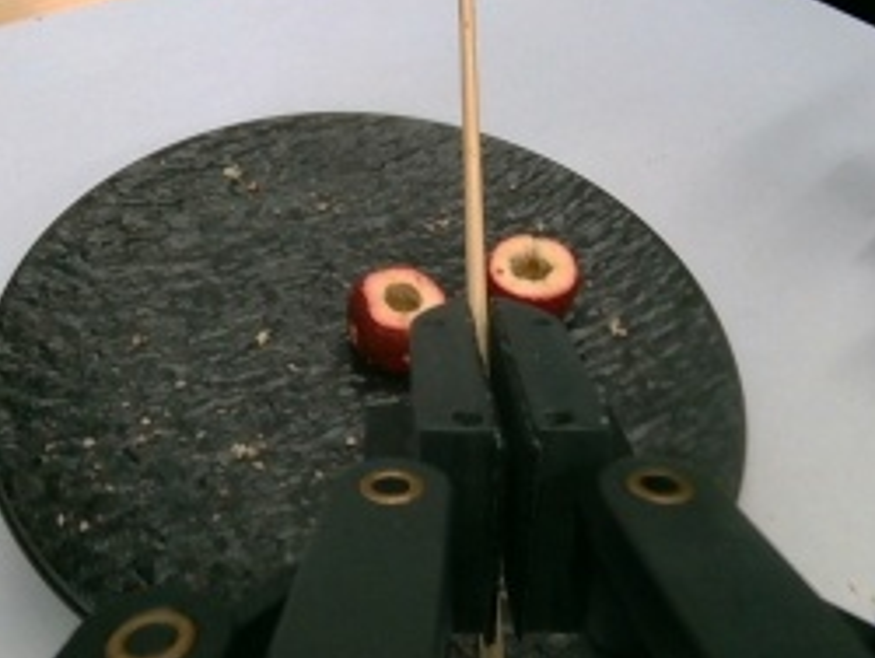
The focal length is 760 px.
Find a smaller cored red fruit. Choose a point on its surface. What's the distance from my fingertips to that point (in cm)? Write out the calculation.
Where the fingertips would meet: at (467, 372), depth ≈ 11.4 cm
Smaller cored red fruit: at (393, 292), depth ≈ 22.1 cm
Forward = object depth − fingertip depth = 22.1 − 11.4 = 10.7 cm
Right of the fingertips ≈ -1.2 cm
Down from the fingertips ≈ -1.6 cm
Distance = √(forward² + right² + down²) = √(10.7² + (-1.2)² + (-1.6)²) = 10.9 cm
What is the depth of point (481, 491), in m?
0.078
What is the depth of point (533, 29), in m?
0.394
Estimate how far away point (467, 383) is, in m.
0.087
